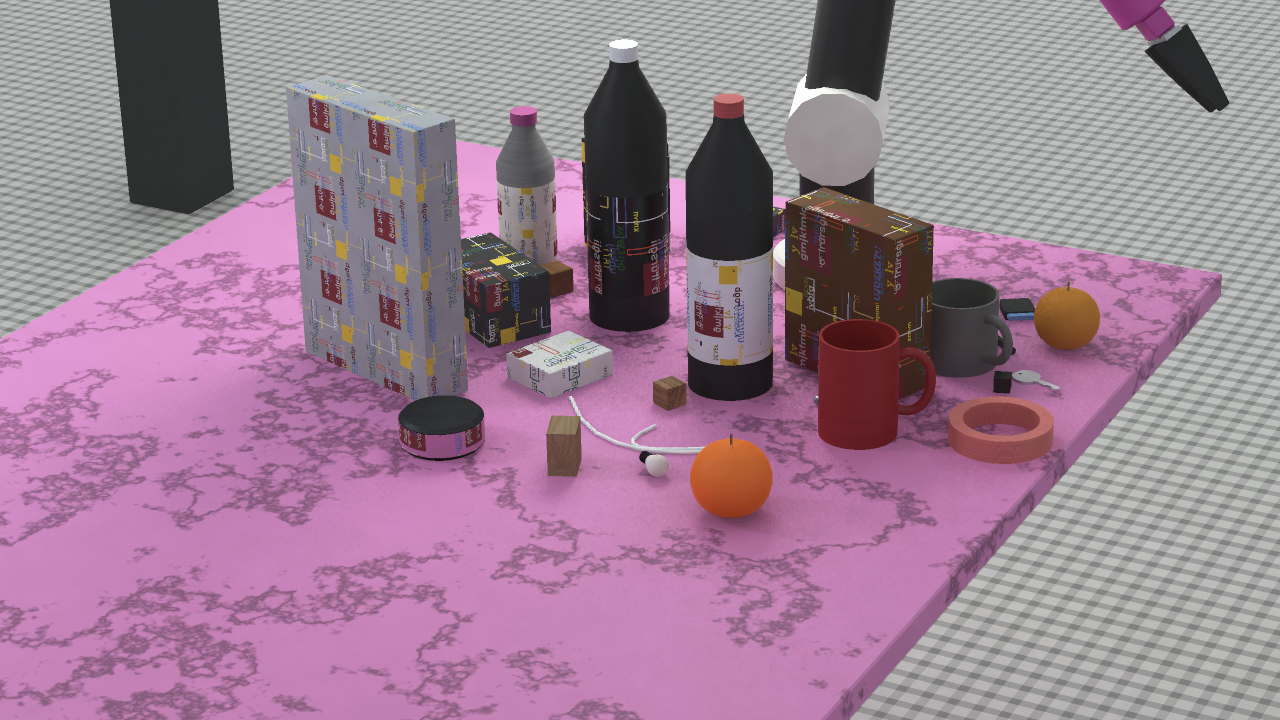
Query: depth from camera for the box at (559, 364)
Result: I'd estimate 2.89m.
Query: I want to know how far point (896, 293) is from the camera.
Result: I'd say 2.81m.
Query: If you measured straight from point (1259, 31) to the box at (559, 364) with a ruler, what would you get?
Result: Best guess: 4.06m.
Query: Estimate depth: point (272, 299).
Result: The camera is 3.13m from point (272, 299).
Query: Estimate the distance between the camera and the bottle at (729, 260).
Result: The camera is 2.80m from the bottle at (729, 260).
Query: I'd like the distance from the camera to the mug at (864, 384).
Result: The mug at (864, 384) sits about 2.73m away.
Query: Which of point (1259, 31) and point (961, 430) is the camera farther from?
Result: It would be point (1259, 31).
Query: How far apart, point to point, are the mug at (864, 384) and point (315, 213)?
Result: The distance is about 0.61m.
